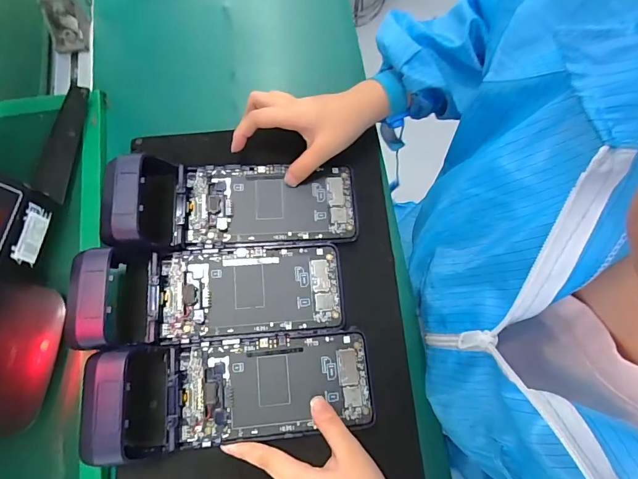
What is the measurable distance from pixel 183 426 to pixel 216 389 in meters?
0.038

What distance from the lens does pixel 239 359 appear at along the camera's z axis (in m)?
0.331

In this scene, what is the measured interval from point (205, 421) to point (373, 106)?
1.018ft

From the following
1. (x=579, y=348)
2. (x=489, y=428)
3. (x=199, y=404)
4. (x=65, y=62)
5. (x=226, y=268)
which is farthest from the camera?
(x=65, y=62)

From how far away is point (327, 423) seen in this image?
30.6cm

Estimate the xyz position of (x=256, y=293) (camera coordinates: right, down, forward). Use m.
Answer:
(-0.055, 0.048, 0.349)

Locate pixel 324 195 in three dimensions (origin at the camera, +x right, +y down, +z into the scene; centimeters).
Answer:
(0.5, -4.2, 37.6)

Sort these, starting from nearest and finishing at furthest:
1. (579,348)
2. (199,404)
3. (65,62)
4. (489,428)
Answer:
(579,348) → (489,428) → (199,404) → (65,62)

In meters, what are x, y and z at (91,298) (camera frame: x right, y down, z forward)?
(-0.175, 0.045, 0.302)

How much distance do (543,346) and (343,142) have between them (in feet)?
0.753

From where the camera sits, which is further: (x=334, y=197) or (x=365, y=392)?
(x=334, y=197)

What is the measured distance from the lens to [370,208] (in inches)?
14.96

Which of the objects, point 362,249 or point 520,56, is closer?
point 520,56

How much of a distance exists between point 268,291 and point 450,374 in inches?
6.53

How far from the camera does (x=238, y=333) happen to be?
33.7cm

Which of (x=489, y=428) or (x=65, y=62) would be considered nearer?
(x=489, y=428)

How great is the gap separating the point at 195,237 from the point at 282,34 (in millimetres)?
297

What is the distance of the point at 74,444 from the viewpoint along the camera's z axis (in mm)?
315

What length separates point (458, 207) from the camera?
0.870 ft

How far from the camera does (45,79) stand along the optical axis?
435mm

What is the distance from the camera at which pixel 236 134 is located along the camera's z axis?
36.4cm

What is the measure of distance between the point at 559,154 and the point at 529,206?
0.102 ft

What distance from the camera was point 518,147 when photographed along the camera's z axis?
219 millimetres
